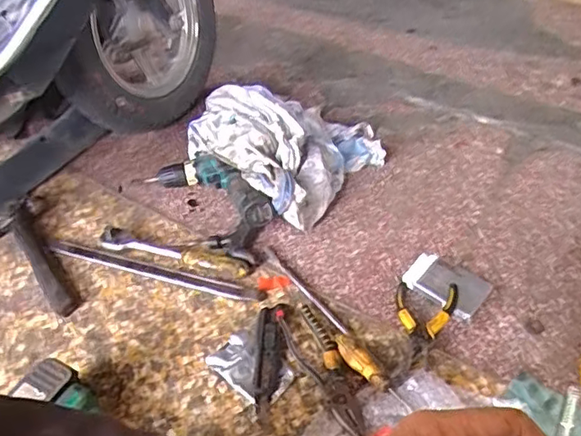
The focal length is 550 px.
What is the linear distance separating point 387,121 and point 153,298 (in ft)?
1.98

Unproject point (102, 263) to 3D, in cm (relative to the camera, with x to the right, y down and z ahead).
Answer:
(-29.4, 7.1, 85.9)

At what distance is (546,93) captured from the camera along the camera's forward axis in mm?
1174

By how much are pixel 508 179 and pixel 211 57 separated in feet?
2.18

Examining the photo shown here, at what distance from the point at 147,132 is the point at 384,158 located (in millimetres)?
465

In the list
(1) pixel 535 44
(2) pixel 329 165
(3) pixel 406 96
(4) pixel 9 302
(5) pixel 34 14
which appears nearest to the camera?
(5) pixel 34 14

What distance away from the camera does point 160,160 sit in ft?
3.53

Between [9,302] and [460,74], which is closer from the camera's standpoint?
[9,302]

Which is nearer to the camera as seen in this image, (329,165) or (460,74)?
(329,165)

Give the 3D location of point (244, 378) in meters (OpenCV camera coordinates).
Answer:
(-0.059, 0.207, 0.707)

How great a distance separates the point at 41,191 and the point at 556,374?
2.902ft

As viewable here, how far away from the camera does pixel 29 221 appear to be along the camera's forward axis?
0.93m

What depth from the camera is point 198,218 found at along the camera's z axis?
36.55 inches

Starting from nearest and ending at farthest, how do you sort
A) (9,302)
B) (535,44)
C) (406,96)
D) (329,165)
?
(9,302) < (329,165) < (406,96) < (535,44)

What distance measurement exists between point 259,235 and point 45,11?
43.3 centimetres

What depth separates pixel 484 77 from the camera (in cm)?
122.4

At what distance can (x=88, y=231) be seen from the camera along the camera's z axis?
91.7cm

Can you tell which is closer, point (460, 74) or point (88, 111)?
point (88, 111)

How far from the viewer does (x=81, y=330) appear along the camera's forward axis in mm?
780

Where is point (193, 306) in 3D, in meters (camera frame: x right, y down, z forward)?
(-0.141, 0.129, 0.797)

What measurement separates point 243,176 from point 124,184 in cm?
23.3

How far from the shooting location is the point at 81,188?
988 millimetres

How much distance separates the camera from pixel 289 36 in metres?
1.35
